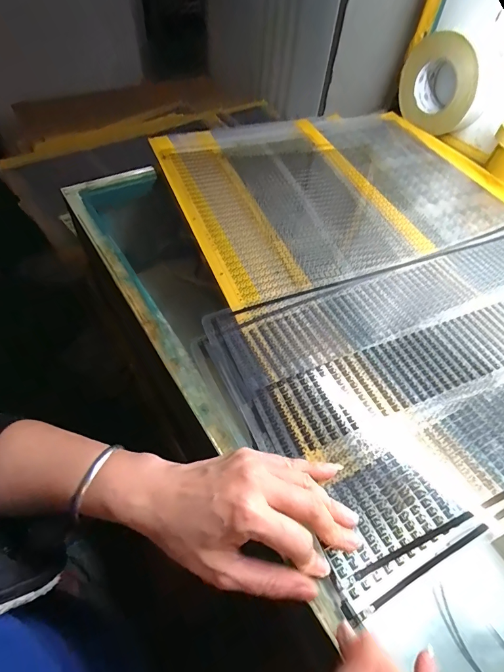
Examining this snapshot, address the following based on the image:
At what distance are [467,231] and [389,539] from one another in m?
0.405

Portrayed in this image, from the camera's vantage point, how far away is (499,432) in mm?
309

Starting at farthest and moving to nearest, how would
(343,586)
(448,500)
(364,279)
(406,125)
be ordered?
(406,125) → (364,279) → (448,500) → (343,586)

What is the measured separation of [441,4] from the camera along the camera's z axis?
0.583 metres

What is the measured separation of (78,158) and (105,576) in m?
0.886

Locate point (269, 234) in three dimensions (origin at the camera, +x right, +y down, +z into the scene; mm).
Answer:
(21, -123, 451)

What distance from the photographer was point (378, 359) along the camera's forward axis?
34.7 centimetres

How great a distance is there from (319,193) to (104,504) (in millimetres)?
453

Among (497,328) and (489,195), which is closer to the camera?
(497,328)

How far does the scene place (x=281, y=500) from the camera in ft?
0.773

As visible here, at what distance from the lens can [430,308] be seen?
39.5cm

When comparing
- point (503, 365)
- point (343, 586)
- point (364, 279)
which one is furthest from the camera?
point (364, 279)

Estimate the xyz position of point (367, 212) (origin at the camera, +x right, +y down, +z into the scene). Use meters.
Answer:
(0.154, -0.166, 0.497)

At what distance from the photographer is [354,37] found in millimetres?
829

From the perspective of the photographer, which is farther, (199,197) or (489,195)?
(489,195)

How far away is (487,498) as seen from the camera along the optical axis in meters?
0.273

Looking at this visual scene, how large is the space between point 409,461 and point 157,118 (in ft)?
3.766

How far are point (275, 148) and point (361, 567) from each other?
1.833 feet

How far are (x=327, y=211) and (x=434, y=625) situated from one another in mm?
498

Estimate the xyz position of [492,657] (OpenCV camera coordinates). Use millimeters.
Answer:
(246, 328, 379)

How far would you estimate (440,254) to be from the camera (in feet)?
1.490

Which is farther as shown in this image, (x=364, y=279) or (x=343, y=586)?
(x=364, y=279)

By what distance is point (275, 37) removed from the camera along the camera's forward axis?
103.3cm
